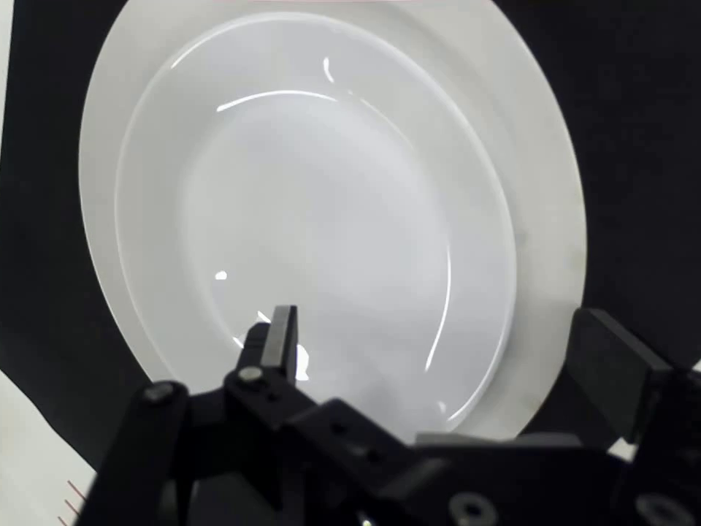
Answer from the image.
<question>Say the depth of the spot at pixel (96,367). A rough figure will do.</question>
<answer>334 millimeters</answer>
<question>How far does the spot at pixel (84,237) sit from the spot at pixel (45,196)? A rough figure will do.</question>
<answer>41 millimeters</answer>
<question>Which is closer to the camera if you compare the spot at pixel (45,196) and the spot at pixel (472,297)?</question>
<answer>The spot at pixel (472,297)</answer>
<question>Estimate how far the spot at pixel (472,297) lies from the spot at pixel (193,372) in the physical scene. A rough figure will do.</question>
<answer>153 millimeters</answer>
